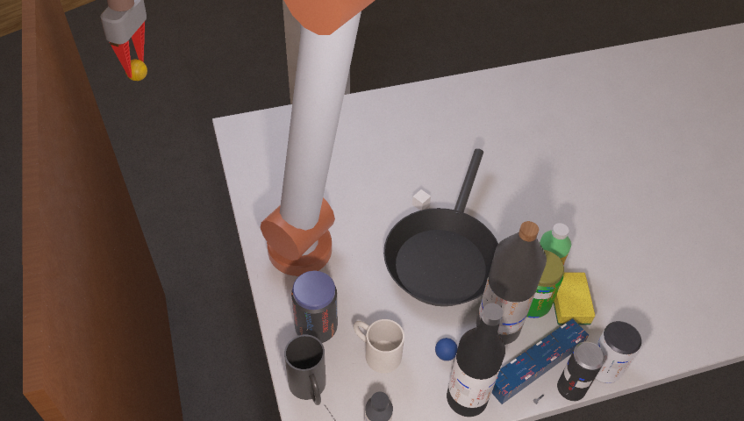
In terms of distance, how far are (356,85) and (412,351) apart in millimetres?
1705

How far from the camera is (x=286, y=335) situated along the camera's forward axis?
1.405 meters

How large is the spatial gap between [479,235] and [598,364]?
0.398 m

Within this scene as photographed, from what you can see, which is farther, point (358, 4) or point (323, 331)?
point (323, 331)

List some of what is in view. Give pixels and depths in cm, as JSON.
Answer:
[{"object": "mug", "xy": [382, 340], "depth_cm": 139.9}, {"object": "ball", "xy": [446, 349], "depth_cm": 135.1}]

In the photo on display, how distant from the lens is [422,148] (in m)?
1.726

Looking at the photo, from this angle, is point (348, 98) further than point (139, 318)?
Yes

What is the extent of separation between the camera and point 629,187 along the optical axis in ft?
5.472

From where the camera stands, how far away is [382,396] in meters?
1.221

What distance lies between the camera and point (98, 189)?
1.416 meters

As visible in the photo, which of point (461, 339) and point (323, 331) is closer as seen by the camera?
point (461, 339)

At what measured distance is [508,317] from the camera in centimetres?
132.4

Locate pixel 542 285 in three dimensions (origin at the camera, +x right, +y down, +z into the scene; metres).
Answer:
(0.315, 0.139, 1.353)

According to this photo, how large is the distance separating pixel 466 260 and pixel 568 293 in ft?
0.708

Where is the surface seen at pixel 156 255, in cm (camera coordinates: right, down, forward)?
(-69.7, 14.6, 236.9)

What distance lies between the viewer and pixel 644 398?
2.105m

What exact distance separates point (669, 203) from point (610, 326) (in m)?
0.479

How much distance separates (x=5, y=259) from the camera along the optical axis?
234.4cm
